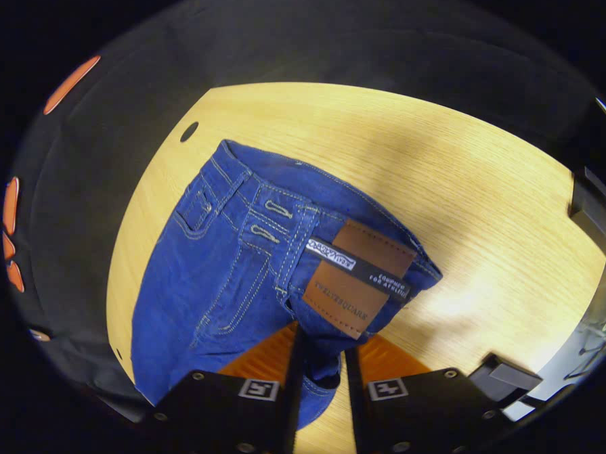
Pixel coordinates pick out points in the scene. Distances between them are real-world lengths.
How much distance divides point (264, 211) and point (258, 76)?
54.7 centimetres

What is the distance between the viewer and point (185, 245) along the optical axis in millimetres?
241

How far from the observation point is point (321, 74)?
46.4cm

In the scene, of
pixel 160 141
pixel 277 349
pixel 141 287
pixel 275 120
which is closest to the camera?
pixel 277 349

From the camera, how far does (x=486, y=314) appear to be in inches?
3.82

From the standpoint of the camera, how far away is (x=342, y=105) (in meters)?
0.20

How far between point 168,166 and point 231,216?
28.9cm

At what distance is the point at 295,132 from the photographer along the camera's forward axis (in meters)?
0.22

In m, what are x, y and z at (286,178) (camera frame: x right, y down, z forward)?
(-0.015, -0.049, 0.190)

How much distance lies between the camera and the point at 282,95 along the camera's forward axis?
25.7cm

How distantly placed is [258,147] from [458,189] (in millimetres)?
211

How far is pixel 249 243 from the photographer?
0.19m

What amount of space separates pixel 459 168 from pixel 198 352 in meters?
0.33

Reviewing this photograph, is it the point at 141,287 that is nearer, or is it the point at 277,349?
the point at 277,349

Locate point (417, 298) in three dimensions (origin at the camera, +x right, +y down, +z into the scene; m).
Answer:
(0.078, 0.055, 0.125)

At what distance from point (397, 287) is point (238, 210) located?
0.543 ft

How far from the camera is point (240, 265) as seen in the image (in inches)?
7.38

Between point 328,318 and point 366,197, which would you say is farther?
point 366,197

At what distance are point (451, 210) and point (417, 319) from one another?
0.300 feet

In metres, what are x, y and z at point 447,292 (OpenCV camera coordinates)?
(0.097, 0.050, 0.116)

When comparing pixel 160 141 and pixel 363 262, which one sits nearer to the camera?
pixel 363 262

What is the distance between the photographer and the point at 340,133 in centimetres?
19.0

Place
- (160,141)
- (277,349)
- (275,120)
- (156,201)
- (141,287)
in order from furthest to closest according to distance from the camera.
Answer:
(160,141) → (156,201) → (141,287) → (275,120) → (277,349)
